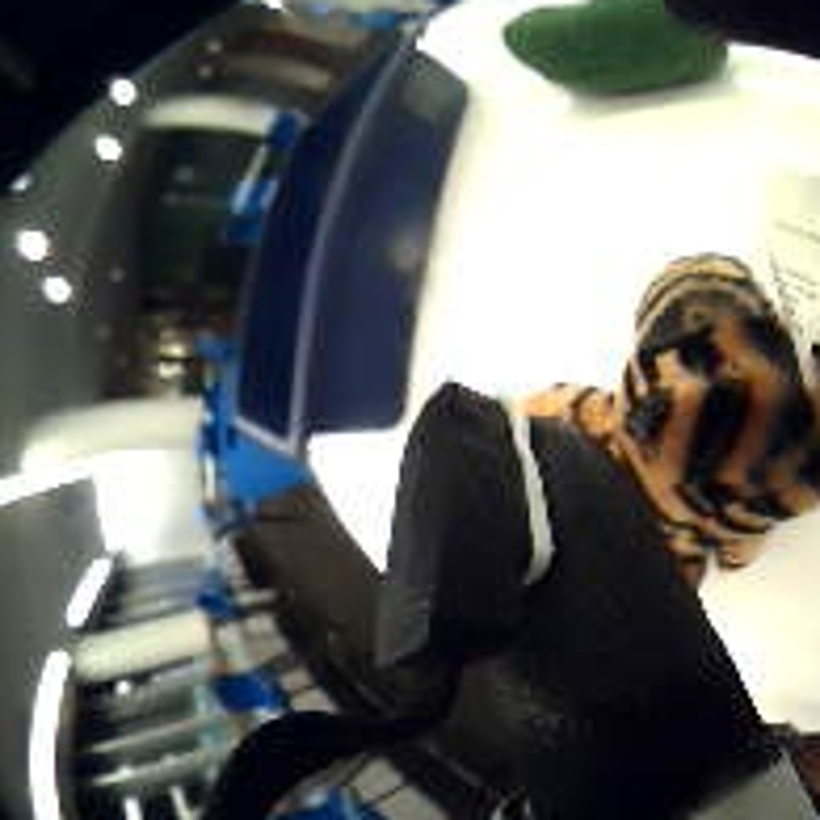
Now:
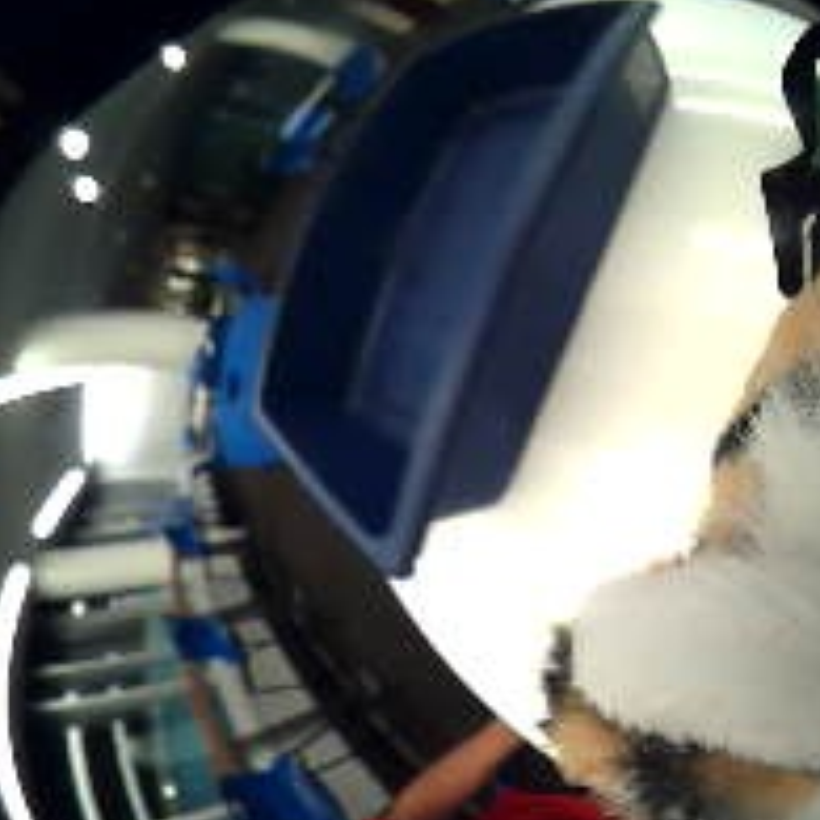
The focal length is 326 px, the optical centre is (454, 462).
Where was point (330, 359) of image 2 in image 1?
[274, 364]
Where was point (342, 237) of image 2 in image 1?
[266, 274]
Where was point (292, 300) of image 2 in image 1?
[238, 326]
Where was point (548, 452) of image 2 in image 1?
[418, 371]
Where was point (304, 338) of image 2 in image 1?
[252, 352]
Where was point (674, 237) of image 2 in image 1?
[469, 187]
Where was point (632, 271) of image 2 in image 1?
[446, 223]
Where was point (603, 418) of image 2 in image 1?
[444, 330]
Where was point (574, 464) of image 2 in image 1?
[434, 372]
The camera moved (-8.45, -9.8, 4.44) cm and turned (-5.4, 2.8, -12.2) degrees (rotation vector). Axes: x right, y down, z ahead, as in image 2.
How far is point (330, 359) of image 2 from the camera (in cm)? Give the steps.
Same point in image 1: (274, 364)
Lens distortion: too large to triangulate
Estimated depth ≈ 28.0 cm
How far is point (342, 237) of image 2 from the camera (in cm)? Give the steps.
Same point in image 1: (266, 274)
Lens distortion: too large to triangulate
Estimated depth ≈ 23.6 cm
